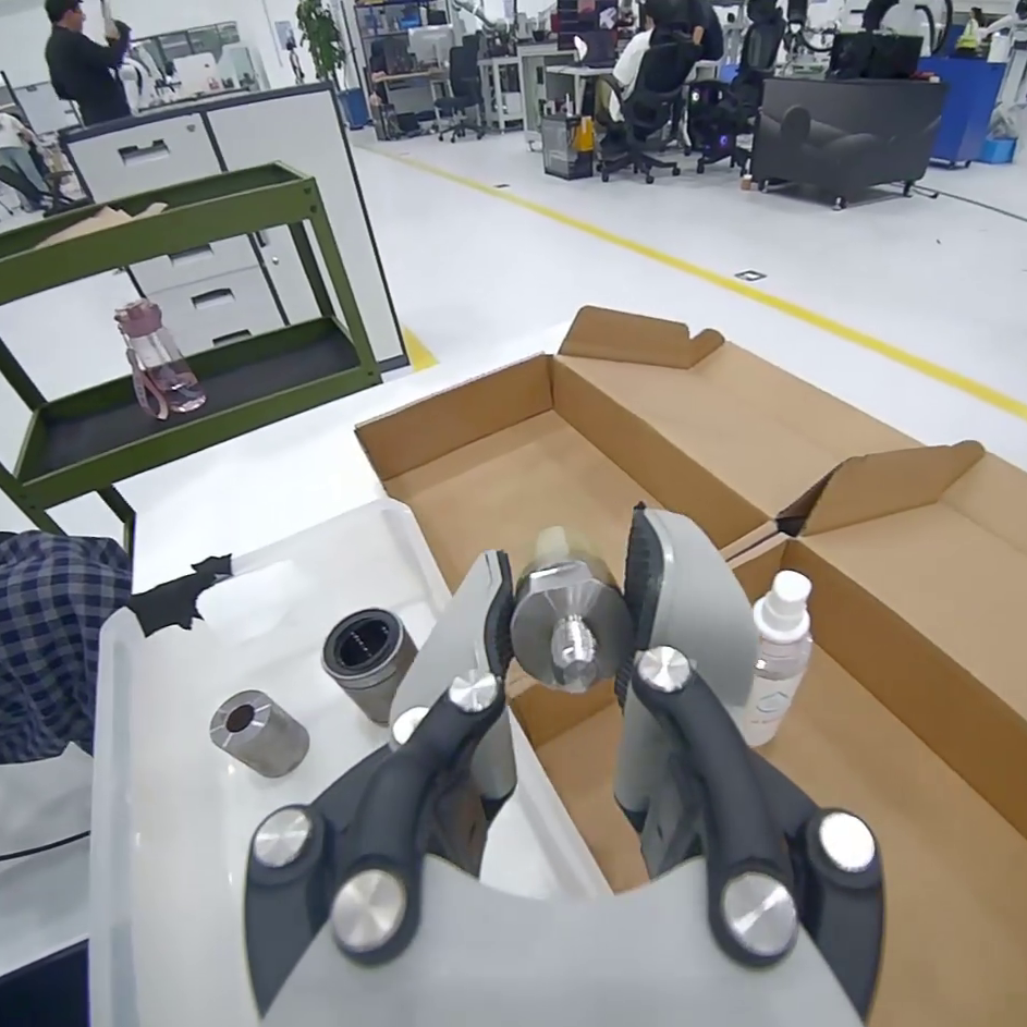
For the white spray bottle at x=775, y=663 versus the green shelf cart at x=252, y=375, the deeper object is the green shelf cart.
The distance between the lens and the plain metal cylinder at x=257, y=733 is 12 inches.
